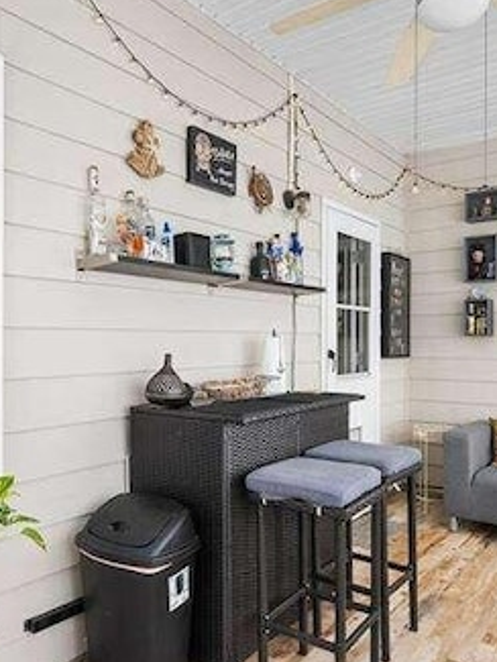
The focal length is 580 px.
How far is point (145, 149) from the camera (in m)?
2.50
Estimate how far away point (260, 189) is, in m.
3.21
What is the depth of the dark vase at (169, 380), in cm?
239.3
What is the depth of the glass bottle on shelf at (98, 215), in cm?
227.9
